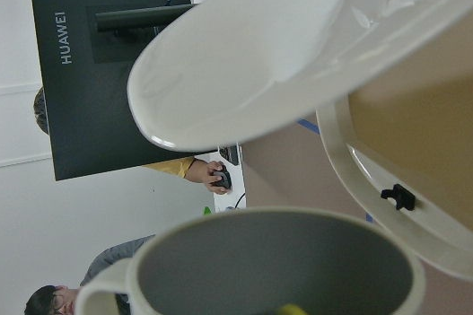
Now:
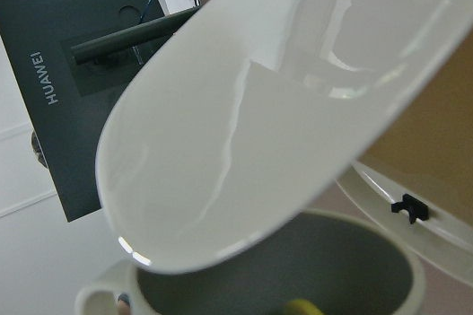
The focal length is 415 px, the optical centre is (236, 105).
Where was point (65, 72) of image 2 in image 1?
[84, 36]
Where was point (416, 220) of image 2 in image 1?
[402, 209]
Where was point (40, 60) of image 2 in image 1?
[63, 20]
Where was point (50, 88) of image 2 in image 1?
[67, 49]
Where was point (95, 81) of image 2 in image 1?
[111, 51]
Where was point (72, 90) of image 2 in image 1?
[87, 55]
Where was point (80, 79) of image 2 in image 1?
[97, 46]
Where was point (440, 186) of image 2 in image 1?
[430, 182]
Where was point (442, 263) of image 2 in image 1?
[419, 249]
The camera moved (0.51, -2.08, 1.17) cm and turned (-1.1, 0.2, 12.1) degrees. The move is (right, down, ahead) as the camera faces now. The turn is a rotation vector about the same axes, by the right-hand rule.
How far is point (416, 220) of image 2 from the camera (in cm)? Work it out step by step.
In image 1: (402, 209)
Lens distortion: small
Without the rotation = (402, 209) rotated by (1.1, -0.2, -12.1) degrees = (417, 164)
Shift in y = 164 − 220 = -56 px
Pixels from centre = 164 − 105 = 59 px
Depth = (focal length × move down − pixels from centre × move ahead) / shift = (415 × (-2.08) − 59 × 1.17) / (-56) = (-863.2 − 69.03) / (-56) = -932.23 / (-56) = 16.6 cm
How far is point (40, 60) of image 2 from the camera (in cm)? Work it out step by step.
In image 1: (63, 20)
Lens distortion: small
Without the rotation = (63, 20) rotated by (1.1, -0.2, -12.1) degrees = (46, 50)
Shift in y = 50 − 60 = -10 px
Pixels from centre = 50 − 105 = -55 px
Depth = (focal length × move down − pixels from centre × move ahead) / shift = (415 × (-2.08) − (-55) × 1.17) / (-10) = (-863.2 − (-64.35)) / (-10) = -798.85 / (-10) = 79.9 cm
